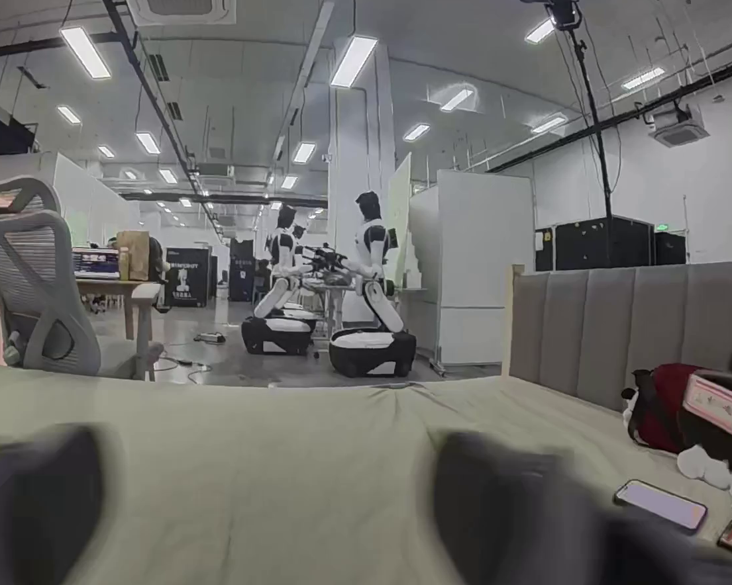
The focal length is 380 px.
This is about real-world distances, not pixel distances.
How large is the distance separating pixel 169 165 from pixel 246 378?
7.098m

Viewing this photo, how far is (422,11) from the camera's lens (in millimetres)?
4996

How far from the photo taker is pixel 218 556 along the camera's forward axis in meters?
0.329

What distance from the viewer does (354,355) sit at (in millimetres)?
3006

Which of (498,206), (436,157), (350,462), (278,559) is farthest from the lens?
(436,157)

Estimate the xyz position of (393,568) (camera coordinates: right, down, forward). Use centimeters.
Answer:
(5.0, 30.3, 35.3)

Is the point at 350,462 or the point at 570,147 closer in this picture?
the point at 350,462

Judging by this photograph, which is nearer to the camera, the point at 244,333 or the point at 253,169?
the point at 244,333

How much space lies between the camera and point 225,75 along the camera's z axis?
6.489m

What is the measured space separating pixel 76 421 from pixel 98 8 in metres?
6.145

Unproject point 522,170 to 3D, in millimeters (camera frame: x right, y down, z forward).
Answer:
(3937, -2832, 8580)

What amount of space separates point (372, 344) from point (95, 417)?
8.165ft

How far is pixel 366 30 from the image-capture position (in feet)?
18.054

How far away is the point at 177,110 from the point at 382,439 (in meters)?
9.326

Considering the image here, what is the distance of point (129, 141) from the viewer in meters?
7.288

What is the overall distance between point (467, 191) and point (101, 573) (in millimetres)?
3499

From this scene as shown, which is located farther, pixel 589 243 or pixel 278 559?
pixel 589 243

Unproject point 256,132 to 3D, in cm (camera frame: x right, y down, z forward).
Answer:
(-253.9, -391.4, 830.2)

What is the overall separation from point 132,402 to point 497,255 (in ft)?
10.553

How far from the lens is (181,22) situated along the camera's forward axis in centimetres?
266.0

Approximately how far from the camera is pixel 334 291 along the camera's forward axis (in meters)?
4.173

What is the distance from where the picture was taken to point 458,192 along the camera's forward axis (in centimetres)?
330.3

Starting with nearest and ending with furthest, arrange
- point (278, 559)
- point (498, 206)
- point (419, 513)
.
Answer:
point (278, 559) → point (419, 513) → point (498, 206)
